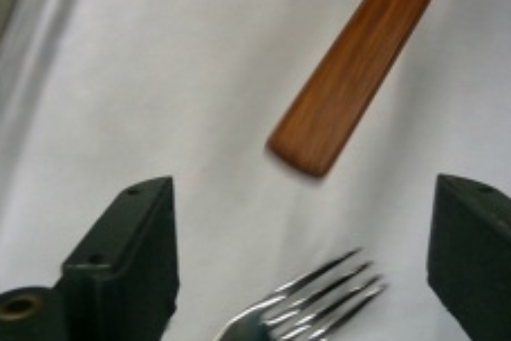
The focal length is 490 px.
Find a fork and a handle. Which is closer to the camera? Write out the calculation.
Fork: pixel (287, 324), depth ≈ 16.5 cm
Handle: pixel (323, 115), depth ≈ 11.6 cm
Depths: 11.6 < 16.5
Answer: handle
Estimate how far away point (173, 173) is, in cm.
18.2
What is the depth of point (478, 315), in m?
0.084
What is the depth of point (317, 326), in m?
0.165
